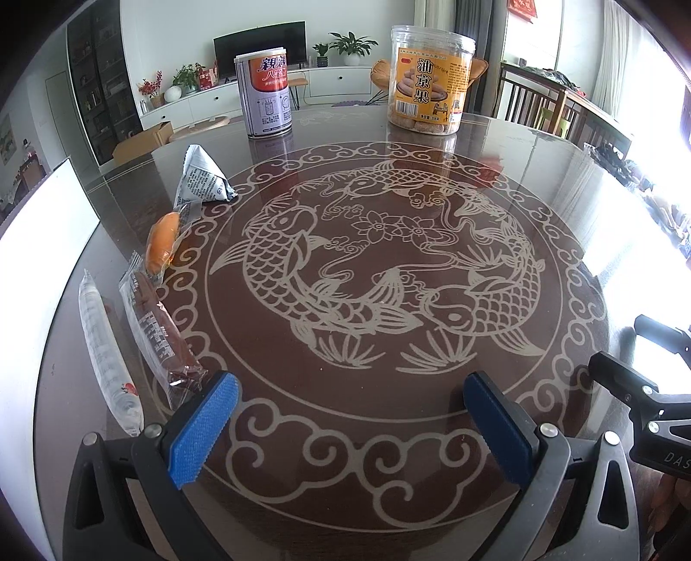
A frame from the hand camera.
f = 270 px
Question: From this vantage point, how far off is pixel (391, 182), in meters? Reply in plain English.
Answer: In camera coordinates, pixel (391, 182) has a depth of 0.216 meters.

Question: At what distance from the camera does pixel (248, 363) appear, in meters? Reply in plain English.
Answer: From the lens, pixel (248, 363) is about 0.121 meters away.

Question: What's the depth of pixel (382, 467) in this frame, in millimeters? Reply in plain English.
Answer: The distance from the camera to pixel (382, 467) is 93 millimeters.

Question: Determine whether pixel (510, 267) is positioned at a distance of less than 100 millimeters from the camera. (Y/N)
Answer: N

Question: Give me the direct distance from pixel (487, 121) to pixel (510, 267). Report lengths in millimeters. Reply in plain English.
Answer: The vector from pixel (487, 121) to pixel (510, 267) has a length of 430 millimeters.

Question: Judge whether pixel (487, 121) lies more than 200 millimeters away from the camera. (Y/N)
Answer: Y

